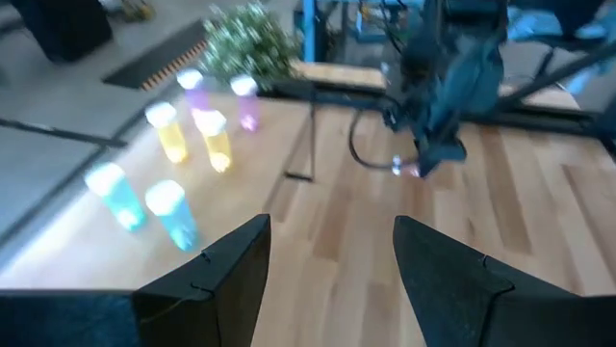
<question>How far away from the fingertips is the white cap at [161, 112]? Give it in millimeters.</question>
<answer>Approx. 280mm.</answer>
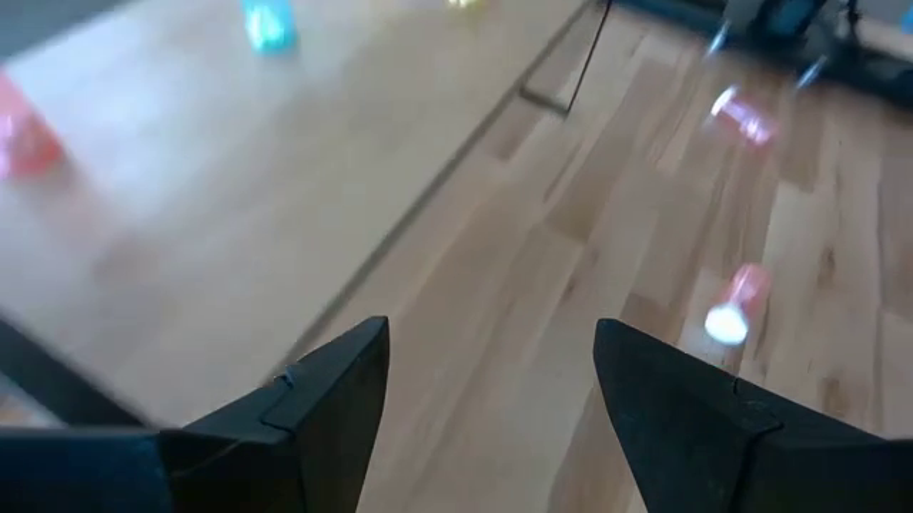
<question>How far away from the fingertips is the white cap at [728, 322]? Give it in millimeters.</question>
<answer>Approx. 275mm.</answer>
